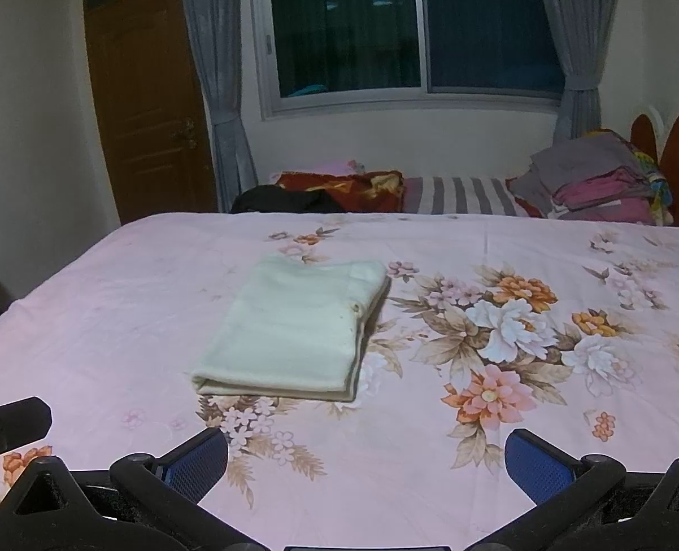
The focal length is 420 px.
Find the depth of pixel (440, 130). Reply in plain English.
Its depth is about 214 centimetres.
Is pixel (469, 441) or is pixel (338, 106) the farther one from the camera? Reply in plain English.
The more distant is pixel (338, 106).
delta depth pixel (328, 196) vs pixel (481, 329)? Reply in plain English.
My estimate is 107 centimetres.
What is the true 3D distance from pixel (338, 106) to pixel (328, 196)? Reply in plain English.
90 centimetres or so.
Report the depth value at pixel (88, 104). Reply in plain English.
235 centimetres or so.
Can you measure pixel (88, 104) to pixel (469, 441)? Reply in plain English.
~304 centimetres
